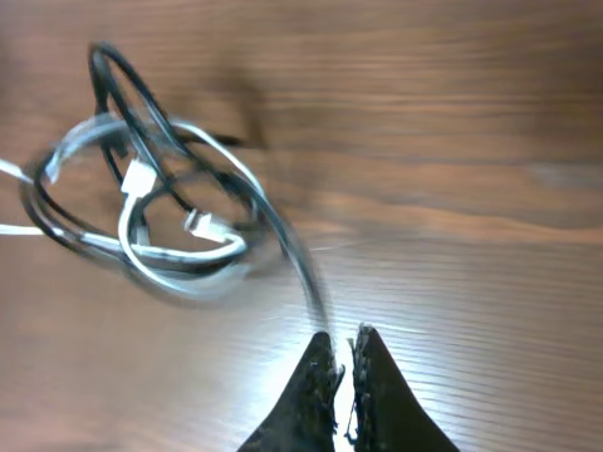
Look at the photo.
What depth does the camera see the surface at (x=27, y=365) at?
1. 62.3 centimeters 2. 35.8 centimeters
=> 2
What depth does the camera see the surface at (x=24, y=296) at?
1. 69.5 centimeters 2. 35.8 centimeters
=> 2
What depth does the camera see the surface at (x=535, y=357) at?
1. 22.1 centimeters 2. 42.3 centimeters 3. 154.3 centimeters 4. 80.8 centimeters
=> 1
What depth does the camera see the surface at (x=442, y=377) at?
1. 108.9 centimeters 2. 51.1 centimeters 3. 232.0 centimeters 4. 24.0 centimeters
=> 4
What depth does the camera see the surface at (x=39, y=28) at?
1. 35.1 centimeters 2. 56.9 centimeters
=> 1
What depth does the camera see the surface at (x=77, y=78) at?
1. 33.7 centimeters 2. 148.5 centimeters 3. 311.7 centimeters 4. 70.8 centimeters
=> 1
